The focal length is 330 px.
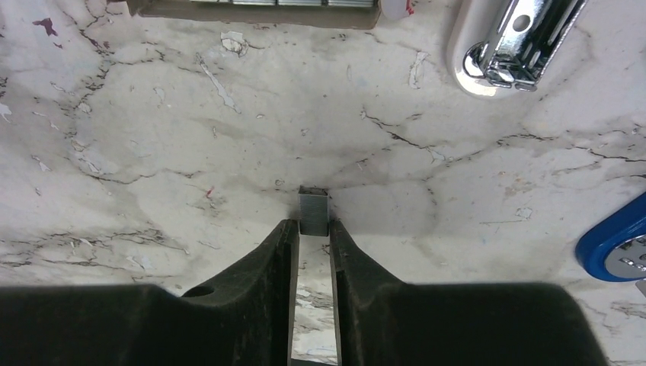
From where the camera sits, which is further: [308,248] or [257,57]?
[308,248]

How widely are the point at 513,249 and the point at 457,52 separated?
101 millimetres

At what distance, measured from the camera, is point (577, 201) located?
13.1 centimetres

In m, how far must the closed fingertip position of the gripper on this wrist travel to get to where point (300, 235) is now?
0.01

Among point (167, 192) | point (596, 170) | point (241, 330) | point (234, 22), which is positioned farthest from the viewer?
point (167, 192)

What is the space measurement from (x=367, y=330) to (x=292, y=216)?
10.3 centimetres

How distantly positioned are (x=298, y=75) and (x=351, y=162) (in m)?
0.04

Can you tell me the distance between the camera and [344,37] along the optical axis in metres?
0.10

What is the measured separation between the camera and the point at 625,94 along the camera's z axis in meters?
0.10

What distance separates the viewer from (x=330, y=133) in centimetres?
12.2

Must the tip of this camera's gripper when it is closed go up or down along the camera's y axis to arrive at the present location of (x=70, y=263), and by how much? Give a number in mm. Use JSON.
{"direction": "down", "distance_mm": 27}

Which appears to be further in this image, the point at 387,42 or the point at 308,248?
the point at 308,248

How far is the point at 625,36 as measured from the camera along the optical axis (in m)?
0.09

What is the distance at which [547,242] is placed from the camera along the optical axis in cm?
14.6

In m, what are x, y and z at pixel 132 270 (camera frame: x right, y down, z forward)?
(-0.110, 0.049, 0.188)

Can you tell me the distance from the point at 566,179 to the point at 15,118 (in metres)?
0.22

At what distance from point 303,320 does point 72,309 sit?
0.19 meters

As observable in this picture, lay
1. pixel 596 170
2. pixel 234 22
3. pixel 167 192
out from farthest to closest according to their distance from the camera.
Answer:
1. pixel 167 192
2. pixel 596 170
3. pixel 234 22

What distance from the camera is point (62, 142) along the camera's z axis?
0.14 meters

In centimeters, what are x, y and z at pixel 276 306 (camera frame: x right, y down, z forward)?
(-1.5, 3.8, 10.4)

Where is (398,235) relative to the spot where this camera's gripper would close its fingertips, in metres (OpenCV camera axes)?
(0.039, 0.004, 0.002)

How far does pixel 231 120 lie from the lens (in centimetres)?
12.2

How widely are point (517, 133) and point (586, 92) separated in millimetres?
22

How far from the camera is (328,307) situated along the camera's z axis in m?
0.19

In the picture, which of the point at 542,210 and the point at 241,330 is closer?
the point at 241,330

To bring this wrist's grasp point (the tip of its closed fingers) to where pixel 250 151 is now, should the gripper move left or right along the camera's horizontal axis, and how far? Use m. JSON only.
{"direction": "left", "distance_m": 0.024}

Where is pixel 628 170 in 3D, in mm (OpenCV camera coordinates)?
(112, -5, 121)
